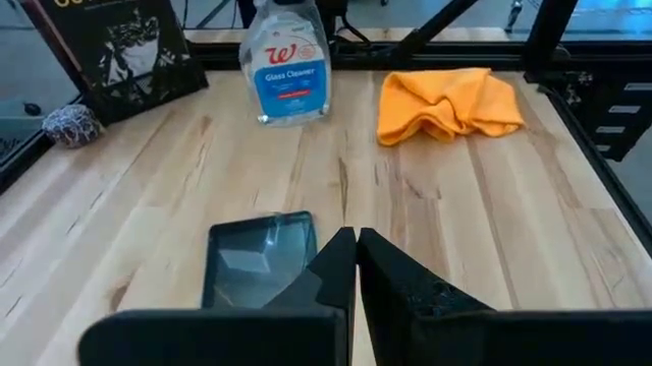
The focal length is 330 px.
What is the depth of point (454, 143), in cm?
43.4
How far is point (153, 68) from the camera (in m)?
0.487
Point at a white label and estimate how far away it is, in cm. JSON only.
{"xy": [630, 110], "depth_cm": 56.0}
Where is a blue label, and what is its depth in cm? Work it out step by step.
Location: (290, 84)
Edge pixels: (258, 94), (326, 84)
Span in pixels = sqrt((326 - 258)^2 + (94 - 84)^2) = 69 px
Actual span: about 8.9 cm
Distance = focal length * actual span / span in pixels = 330 * 8.9 / 69 = 42.6 cm
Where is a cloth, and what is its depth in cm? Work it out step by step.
Location: (455, 102)
Edge pixels: (379, 109), (516, 102)
Span in pixels = sqrt((516 - 379)^2 + (109 - 102)^2) = 137 px
Actual span: about 19.0 cm
Distance = focal length * actual span / span in pixels = 330 * 19.0 / 137 = 45.8 cm
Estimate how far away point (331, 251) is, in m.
0.084
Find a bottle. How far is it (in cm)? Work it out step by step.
Location: (283, 47)
Edge pixels: (240, 63), (329, 63)
Span in pixels = 329 - 240 = 89 px
Actual span: about 10.9 cm
Distance = focal length * actual span / span in pixels = 330 * 10.9 / 89 = 40.4 cm
